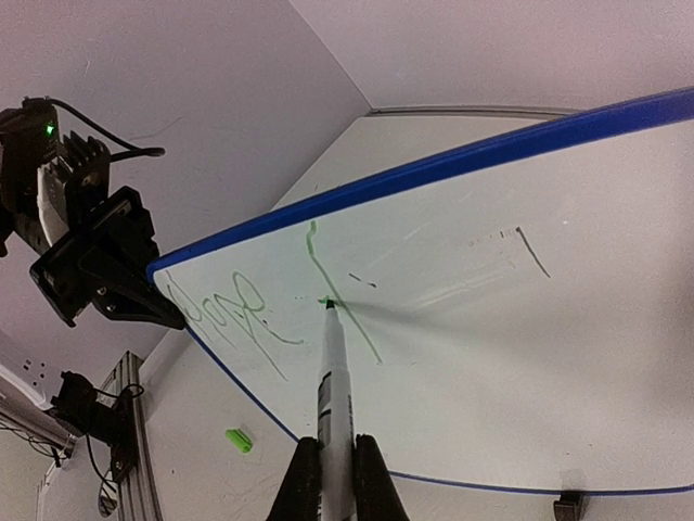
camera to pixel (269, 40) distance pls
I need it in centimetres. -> 64 centimetres
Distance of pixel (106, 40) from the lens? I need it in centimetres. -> 49 centimetres
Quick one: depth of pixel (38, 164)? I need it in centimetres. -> 21 centimetres
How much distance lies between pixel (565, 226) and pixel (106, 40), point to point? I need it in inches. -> 29 inches
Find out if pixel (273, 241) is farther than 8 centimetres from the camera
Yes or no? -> yes
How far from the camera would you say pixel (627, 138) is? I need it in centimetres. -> 6 centimetres
